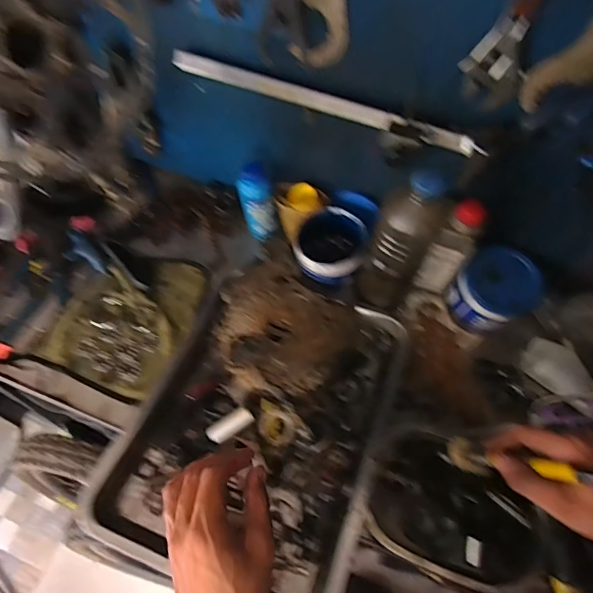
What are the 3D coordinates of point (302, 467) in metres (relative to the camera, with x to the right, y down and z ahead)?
(0.007, 0.212, 0.537)

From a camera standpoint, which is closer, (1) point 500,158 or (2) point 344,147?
(1) point 500,158

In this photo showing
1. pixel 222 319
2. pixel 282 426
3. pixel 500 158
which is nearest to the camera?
pixel 500 158

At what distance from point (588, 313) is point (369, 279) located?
0.282 metres

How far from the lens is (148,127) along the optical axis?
680 millimetres

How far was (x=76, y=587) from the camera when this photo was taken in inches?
47.40

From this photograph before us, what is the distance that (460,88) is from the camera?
444mm

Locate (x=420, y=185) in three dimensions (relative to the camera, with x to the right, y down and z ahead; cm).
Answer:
(12.6, -11.3, 43.7)

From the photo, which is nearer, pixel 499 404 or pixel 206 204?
pixel 499 404

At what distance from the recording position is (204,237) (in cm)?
73.3

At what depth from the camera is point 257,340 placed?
54.3 cm

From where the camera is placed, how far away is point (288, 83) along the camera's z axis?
514mm

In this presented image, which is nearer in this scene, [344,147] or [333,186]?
[344,147]

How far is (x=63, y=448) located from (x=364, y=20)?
31.12 inches

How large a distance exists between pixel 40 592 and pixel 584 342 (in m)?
1.457

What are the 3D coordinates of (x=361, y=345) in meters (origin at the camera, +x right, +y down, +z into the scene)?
(0.094, 0.070, 0.625)

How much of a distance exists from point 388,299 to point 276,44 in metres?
0.353

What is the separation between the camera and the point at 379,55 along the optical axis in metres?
0.461

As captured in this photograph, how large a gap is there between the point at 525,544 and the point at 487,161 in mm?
451

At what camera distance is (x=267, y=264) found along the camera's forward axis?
0.636 m

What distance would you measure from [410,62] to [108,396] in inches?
22.13

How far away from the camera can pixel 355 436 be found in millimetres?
552

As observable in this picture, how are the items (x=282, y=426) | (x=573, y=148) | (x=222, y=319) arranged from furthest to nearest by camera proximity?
(x=222, y=319)
(x=282, y=426)
(x=573, y=148)
